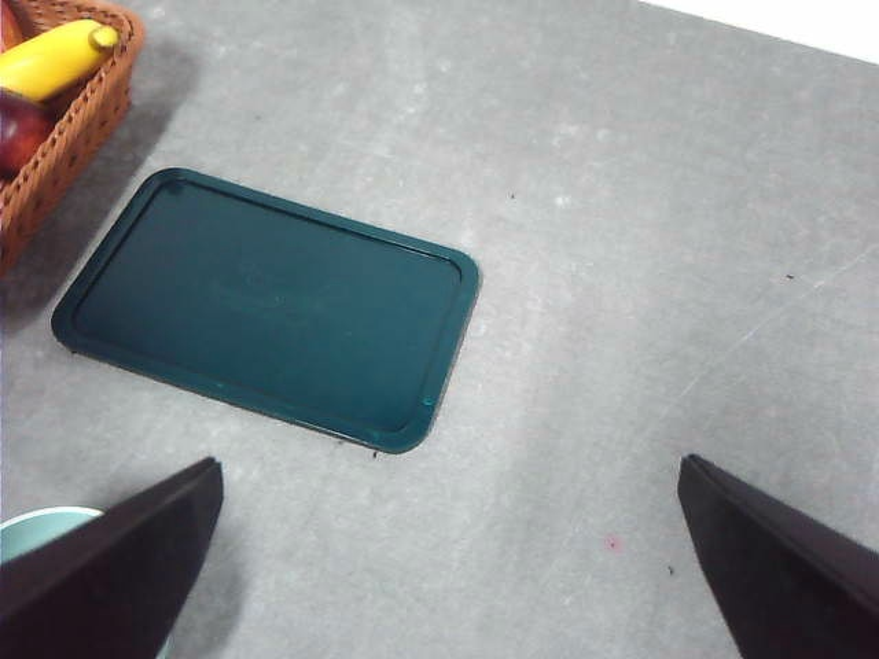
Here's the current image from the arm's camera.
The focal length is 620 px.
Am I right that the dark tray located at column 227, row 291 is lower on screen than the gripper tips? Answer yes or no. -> No.
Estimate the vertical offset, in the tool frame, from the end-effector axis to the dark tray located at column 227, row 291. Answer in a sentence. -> The up/down offset of the dark tray located at column 227, row 291 from the tool axis, in gripper coordinates, is 0.064 m down.
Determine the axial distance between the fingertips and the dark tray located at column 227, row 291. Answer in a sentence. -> Only counting the approach direction, the dark tray is forward of the fingertip plane by 0.319 m.
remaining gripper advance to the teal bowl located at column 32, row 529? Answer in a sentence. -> The forward distance from the fingertips along the tool axis to the teal bowl is 0.161 m.
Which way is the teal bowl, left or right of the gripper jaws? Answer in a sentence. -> Aligning the TCP with the teal bowl requires a shift to the left.
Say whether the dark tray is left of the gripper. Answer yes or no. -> yes
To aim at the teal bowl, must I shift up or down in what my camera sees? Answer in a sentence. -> The gripper, to aim squarely at the teal bowl, must move in the image down.
